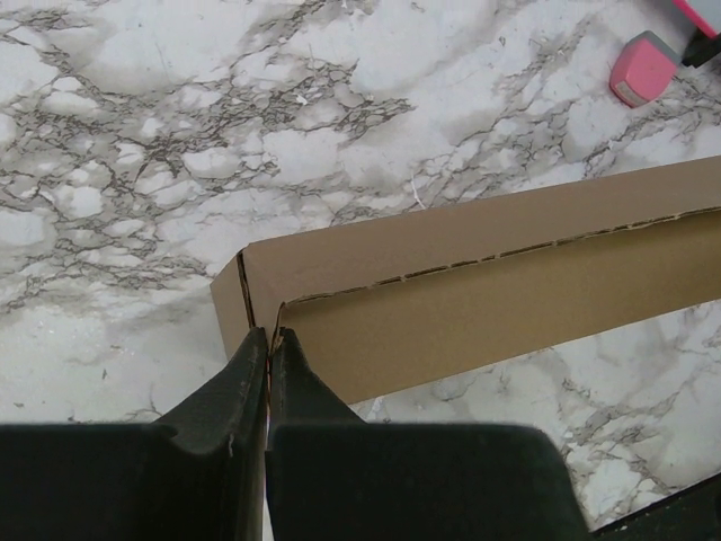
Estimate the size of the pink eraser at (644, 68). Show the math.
True size ≈ 5.6 cm
Edges: (621, 98), (664, 43)
Size in the image = √((664 − 621)² + (98 − 43)²) = 70 px
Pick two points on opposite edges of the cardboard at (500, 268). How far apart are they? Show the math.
True size ≈ 6.7 cm
Edges: (487, 198), (516, 354)
Size in the image = √((516 − 487)² + (354 − 198)²) = 159 px
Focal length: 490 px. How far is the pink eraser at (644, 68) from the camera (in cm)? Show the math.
Distance = focal length × true size / size in the image = 490 × 5.6 / 70 = 39.2 cm
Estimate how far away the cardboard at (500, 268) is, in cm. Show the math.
Distance = focal length × true size / size in the image = 490 × 6.7 / 159 = 20.6 cm
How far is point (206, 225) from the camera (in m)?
0.347
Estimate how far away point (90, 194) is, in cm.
33.1
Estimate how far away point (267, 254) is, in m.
0.177
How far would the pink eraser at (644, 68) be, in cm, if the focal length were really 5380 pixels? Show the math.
Distance = focal length × true size / size in the image = 5380 × 5.6 / 70 = 430.4 cm
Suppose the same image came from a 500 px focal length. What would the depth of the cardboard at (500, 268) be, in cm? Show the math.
Distance = focal length × true size / size in the image = 500 × 6.7 / 159 = 21.1 cm
